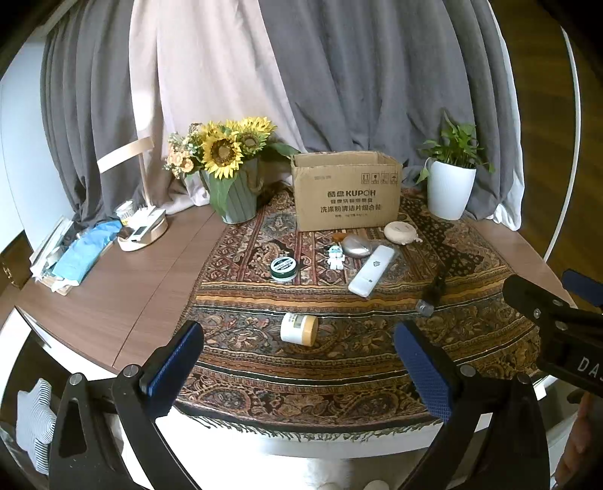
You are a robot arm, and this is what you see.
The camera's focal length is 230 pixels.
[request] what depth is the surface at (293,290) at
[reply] about 37.7 cm
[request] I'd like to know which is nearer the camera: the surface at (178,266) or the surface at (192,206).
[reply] the surface at (178,266)
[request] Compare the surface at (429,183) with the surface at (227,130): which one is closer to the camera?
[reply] the surface at (227,130)
